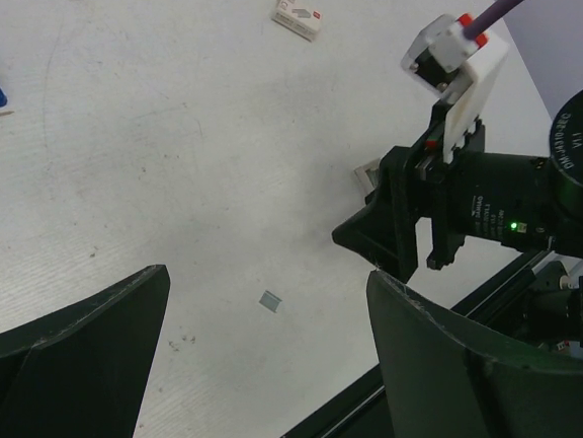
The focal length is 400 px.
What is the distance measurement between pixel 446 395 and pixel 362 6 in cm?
53.6

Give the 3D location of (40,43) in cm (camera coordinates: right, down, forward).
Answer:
(-21.3, -14.9, 33.3)

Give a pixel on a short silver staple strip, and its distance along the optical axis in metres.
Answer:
(272,301), 0.372 metres

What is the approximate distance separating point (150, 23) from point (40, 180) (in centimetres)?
18.4

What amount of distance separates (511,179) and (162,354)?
28.4 centimetres

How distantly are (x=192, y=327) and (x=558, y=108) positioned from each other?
0.684 meters

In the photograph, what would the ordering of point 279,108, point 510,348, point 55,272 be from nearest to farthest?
1. point 510,348
2. point 55,272
3. point 279,108

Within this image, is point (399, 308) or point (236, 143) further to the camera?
point (236, 143)

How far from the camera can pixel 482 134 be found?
10.87 inches

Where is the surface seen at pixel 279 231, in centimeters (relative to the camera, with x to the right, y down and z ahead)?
(-1.2, 1.3, 39.2)

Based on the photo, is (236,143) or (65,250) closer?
(65,250)

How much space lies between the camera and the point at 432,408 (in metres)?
0.085

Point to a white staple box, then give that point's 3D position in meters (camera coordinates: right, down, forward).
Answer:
(299, 15), at (0.008, -0.222, 0.442)

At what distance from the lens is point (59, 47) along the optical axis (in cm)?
33.9

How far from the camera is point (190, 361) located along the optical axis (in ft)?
1.076

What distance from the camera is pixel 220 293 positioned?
0.352m

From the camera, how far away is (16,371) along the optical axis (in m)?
0.064

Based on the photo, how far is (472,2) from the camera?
624mm

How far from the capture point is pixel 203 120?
383mm
